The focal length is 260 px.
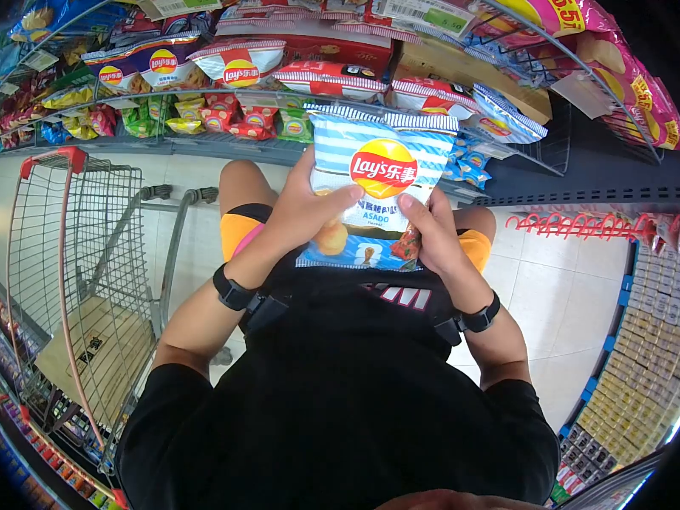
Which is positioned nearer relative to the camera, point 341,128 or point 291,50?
point 341,128

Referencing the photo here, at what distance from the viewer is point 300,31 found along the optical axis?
36.7 centimetres

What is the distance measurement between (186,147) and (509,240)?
139.1 cm

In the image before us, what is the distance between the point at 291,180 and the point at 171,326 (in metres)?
0.249

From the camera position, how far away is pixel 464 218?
22.17 inches

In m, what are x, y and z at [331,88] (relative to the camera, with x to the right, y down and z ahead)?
(-0.010, -0.246, 0.332)

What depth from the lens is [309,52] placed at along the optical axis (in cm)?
41.2

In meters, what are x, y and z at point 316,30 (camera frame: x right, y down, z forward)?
(-0.041, -0.434, 0.368)

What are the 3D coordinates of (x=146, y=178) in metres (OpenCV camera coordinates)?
(-0.859, -0.330, 0.894)

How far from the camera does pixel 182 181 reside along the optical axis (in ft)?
3.150

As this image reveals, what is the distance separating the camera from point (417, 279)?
0.483 meters

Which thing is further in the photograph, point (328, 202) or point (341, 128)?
point (328, 202)

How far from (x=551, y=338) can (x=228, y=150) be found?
1.758m

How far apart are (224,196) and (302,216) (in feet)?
1.024

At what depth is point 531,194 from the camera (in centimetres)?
57.2

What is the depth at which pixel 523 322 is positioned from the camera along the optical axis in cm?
107.4

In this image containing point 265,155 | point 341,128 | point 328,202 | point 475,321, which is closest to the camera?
point 341,128

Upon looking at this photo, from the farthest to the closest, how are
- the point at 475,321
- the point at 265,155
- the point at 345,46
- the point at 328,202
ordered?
the point at 265,155 > the point at 345,46 > the point at 475,321 > the point at 328,202

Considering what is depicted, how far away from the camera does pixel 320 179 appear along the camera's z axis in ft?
0.883

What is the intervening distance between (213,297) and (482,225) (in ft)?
1.827

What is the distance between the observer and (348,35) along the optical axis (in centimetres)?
37.2

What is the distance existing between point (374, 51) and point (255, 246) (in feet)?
1.374
